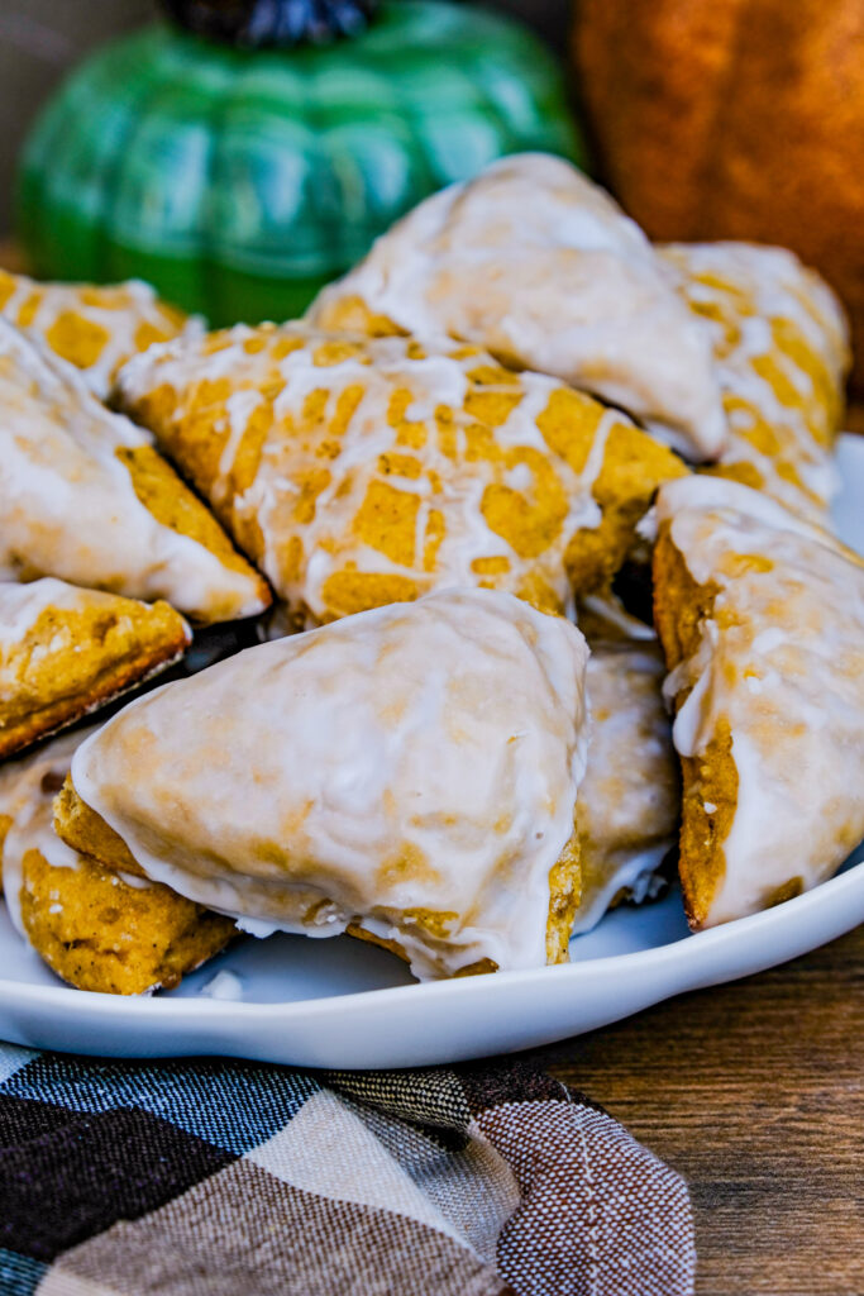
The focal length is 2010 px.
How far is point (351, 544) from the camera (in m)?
0.365
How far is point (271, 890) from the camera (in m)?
0.325
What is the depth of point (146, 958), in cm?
32.9
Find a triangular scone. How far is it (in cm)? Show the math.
Position in the image: (397, 467)
Endpoints: (122, 400), (643, 514)
Apparent size = sqrt((643 - 122)^2 + (514 - 400)^2) = 533 px
Real size ≈ 10.0 cm
Distance = focal length * real size / apparent size = 2010 * 10.0 / 533 = 37.7 cm
